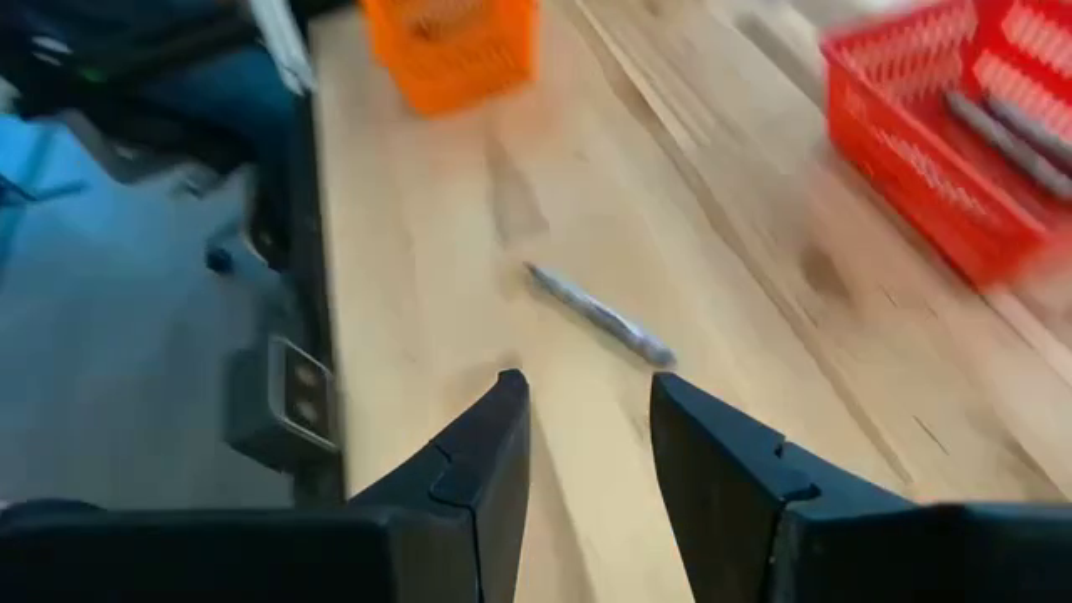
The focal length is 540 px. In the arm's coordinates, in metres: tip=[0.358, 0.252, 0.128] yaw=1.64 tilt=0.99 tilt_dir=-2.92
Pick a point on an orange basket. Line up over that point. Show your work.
Orange basket: at (453, 44)
Where the gripper would land: (652, 538)
Error right in the image ≈ -0.091 m
Error up in the image ≈ 0.294 m
Image right, in the arm's axes = (cos(yaw), sin(yaw)) = (cos(1.64), sin(1.64)) = (-0.069, 0.998)
Image up, in the arm's axes = (-sin(yaw), cos(yaw)) = (-0.998, -0.069)
Move = error right × image right + error up × image up = -0.091 × (-0.069, 0.998) + 0.294 × (-0.998, -0.069) = (-0.287, -0.111) m
New position = tip + move = (0.358, 0.252) + (-0.287, -0.111) = (0.071, 0.141) m
Length of the move = √((-0.287)² + (-0.111)²) = 0.308 m
Lined up already (within 0.02 m)? 0.308 ≥ 0.02, so no
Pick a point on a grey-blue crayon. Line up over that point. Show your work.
Grey-blue crayon: at (642, 342)
Where the gripper would land: (652, 538)
Error right in the image ≈ 0.006 m
Error up in the image ≈ 0.086 m
Image right, in the arm's axes = (cos(yaw), sin(yaw)) = (cos(1.64), sin(1.64)) = (-0.069, 0.998)
Image up, in the arm's axes = (-sin(yaw), cos(yaw)) = (-0.998, -0.069)
Move = error right × image right + error up × image up = 0.006 × (-0.069, 0.998) + 0.086 × (-0.998, -0.069) = (-0.086, 0.000) m
New position = tip + move = (0.358, 0.252) + (-0.086, 0.000) = (0.272, 0.252) m
Length of the move = √((-0.086)² + 0.000²) = 0.086 m
Lined up already (within 0.02 m)? 0.086 ≥ 0.02, so no
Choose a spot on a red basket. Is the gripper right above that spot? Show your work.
Red basket: at (977, 47)
Where the gripper would land: (652, 538)
Error right in the image ≈ 0.208 m
Error up in the image ≈ 0.239 m
Image right, in the arm's axes = (cos(yaw), sin(yaw)) = (cos(1.64), sin(1.64)) = (-0.069, 0.998)
Image up, in the arm's axes = (-sin(yaw), cos(yaw)) = (-0.998, -0.069)
Move = error right × image right + error up × image up = 0.208 × (-0.069, 0.998) + 0.239 × (-0.998, -0.069) = (-0.253, 0.191) m
New position = tip + move = (0.358, 0.252) + (-0.253, 0.191) = (0.105, 0.443) m
Length of the move = √((-0.253)² + 0.191²) = 0.317 m
Lined up (within 0.02 m)? 0.317 ≥ 0.02, so no
